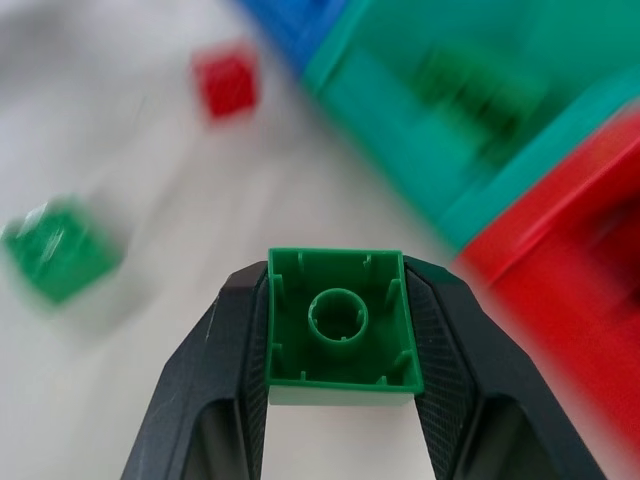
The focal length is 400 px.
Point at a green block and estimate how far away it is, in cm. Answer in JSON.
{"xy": [341, 347], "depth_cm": 8.3}
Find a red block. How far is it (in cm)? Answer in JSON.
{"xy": [225, 74], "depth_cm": 20.1}
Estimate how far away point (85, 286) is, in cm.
16.2
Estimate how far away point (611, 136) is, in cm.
12.1
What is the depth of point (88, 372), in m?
0.147
